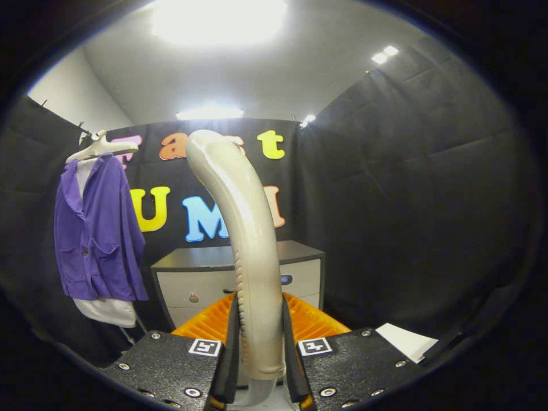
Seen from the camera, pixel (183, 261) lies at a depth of 50.2 cm.
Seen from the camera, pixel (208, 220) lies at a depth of 104.1 cm.
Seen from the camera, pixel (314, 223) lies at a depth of 109.8 cm.
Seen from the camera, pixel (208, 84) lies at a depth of 208.2 cm.
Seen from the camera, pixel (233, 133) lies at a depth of 125.5 cm.
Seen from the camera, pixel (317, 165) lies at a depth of 114.7 cm.
